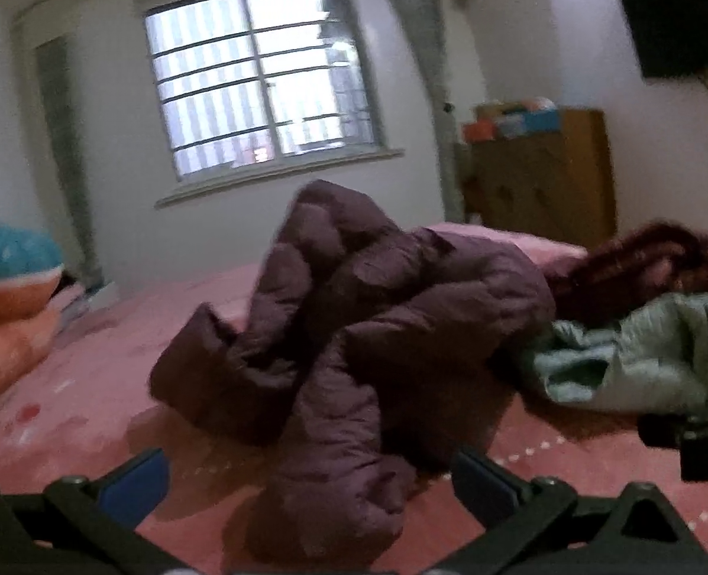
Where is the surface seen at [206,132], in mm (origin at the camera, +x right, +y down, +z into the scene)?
(-890, -993, 2571)

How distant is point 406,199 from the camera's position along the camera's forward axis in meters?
2.818

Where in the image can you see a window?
[257, 71]

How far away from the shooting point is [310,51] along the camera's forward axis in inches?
102.77

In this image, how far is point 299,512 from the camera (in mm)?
260

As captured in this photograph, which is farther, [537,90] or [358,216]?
[537,90]

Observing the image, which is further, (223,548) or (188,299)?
(188,299)

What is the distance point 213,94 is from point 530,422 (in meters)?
2.715

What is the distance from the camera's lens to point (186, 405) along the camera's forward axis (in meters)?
0.503

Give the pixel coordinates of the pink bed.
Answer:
(38,408)

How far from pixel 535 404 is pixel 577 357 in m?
0.071

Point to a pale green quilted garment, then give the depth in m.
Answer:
[670, 349], 0.348 m

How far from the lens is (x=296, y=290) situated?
40.1cm

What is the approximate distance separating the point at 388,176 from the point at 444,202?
41.1 cm

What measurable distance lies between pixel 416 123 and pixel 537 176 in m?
0.930

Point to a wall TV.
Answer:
(700,18)

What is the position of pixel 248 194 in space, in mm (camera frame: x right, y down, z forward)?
(-620, -568, 2587)

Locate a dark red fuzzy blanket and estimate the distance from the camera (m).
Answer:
(670, 266), 0.397 m

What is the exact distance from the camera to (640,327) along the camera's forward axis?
1.167 feet

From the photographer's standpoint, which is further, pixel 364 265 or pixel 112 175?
pixel 112 175

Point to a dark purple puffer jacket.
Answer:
(362,314)

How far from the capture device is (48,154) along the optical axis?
2.041m

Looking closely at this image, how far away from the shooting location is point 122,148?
2312 mm
